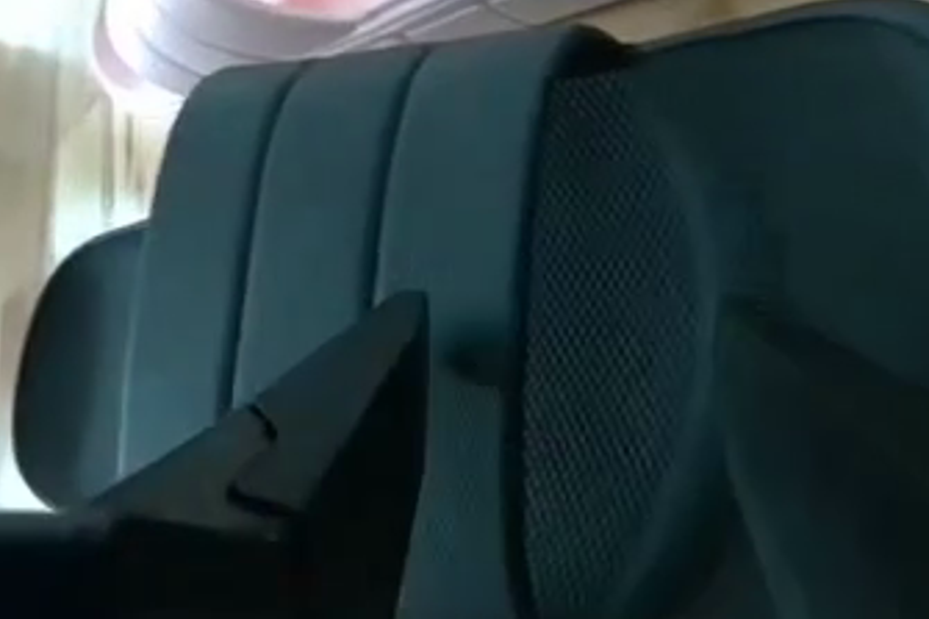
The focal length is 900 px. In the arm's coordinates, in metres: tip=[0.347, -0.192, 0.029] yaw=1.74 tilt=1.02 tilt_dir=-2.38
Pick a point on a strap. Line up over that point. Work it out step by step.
Strap: at (453, 204)
Where the gripper would land: (590, 340)
Offset right in the picture: about -0.012 m
Offset up in the picture: about 0.018 m
Picture right, in the arm's axes = (cos(yaw), sin(yaw)) = (cos(1.74), sin(1.74)) = (-0.168, 0.986)
Picture up, in the arm's axes = (-sin(yaw), cos(yaw)) = (-0.986, -0.168)
Move = offset right * picture right + offset up * picture up = -0.012 * (-0.168, 0.986) + 0.018 * (-0.986, -0.168) = (-0.016, -0.015) m
New position = tip + move = (0.347, -0.192) + (-0.016, -0.015) = (0.331, -0.207) m
Length of the move = sqrt((-0.016)^2 + (-0.015)^2) = 0.022 m
Lined up before the move (within 0.02 m)? 0.022 >= 0.02, so no
